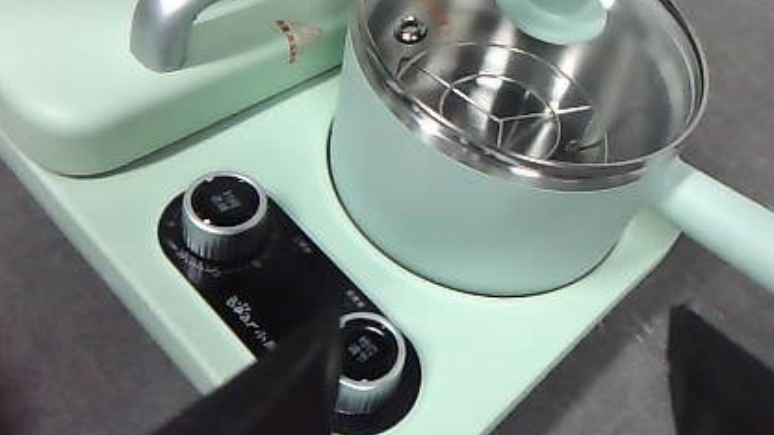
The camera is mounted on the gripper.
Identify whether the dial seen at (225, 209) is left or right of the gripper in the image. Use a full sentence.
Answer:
To reach the dial seen at (225, 209), the hand has to go left.
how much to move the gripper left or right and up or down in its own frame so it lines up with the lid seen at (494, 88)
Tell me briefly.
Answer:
Move the gripper 4 millimeters left and 54 millimeters down.
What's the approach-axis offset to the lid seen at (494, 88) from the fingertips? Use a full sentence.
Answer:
The lid seen at (494, 88) lies ahead of the gripper tips, along the gripper axis, by 285 millimeters.
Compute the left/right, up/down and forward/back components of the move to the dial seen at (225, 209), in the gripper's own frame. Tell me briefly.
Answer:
You'd move 113 millimeters left, 78 millimeters down and 202 millimeters forward.
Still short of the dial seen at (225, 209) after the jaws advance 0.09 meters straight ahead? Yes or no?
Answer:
Yes.
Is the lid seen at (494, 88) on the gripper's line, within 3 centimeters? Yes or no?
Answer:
No.
